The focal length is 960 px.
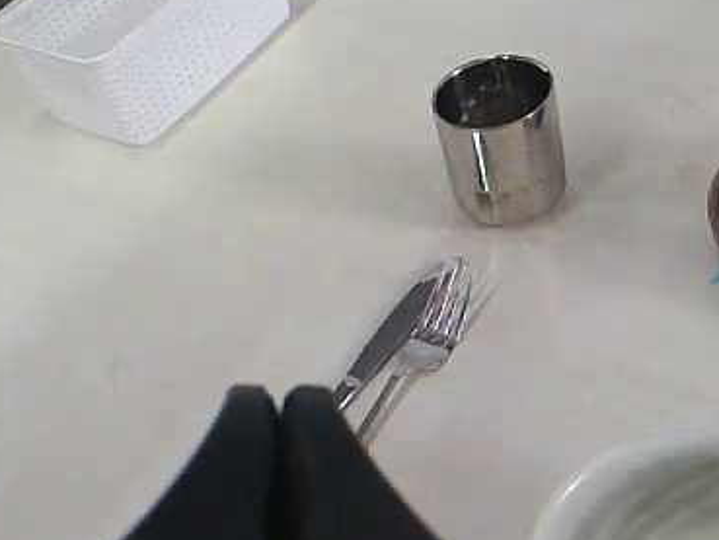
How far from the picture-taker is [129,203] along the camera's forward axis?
68.4 centimetres

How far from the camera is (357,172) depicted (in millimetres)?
645

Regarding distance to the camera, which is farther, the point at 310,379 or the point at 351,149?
the point at 351,149

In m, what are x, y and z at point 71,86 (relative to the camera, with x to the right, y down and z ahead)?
(-0.221, -0.141, 0.715)

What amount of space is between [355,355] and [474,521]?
0.389 feet

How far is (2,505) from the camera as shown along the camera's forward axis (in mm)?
524

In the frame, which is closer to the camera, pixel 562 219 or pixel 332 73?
pixel 562 219

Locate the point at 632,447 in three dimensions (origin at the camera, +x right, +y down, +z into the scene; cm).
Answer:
(10.6, 6.9, 40.0)

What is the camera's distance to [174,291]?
60.8 centimetres

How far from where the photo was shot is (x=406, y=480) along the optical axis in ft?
1.57

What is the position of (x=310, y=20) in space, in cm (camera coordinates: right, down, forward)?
(-4.0, -20.9, 79.4)

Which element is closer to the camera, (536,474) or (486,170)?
(536,474)

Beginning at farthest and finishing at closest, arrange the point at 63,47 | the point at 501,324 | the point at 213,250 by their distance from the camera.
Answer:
the point at 63,47, the point at 213,250, the point at 501,324

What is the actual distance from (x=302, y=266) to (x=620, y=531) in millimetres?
256

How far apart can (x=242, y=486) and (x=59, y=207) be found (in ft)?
2.14

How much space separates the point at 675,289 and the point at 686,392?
0.209 feet

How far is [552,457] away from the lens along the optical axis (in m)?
0.47

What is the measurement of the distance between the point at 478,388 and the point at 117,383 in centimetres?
21.3

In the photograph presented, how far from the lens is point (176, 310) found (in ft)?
1.95

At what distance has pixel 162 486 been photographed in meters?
0.51

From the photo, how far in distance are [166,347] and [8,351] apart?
4.51 inches

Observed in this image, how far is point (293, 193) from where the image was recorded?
0.65 meters

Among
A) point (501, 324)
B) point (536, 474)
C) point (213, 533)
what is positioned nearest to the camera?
point (213, 533)
